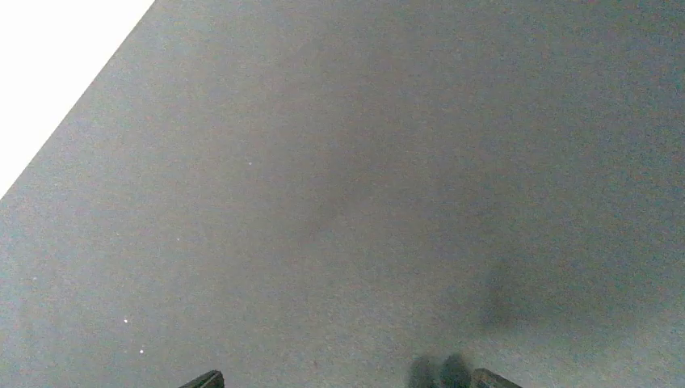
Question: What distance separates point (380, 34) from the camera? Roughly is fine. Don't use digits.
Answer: seventeen centimetres

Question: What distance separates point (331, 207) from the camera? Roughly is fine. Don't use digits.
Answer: seventeen centimetres

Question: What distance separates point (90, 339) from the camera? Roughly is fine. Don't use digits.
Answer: twenty-three centimetres

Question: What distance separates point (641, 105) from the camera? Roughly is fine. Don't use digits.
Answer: twelve centimetres

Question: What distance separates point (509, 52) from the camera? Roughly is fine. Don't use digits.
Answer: fourteen centimetres

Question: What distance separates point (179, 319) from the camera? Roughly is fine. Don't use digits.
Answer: nineteen centimetres

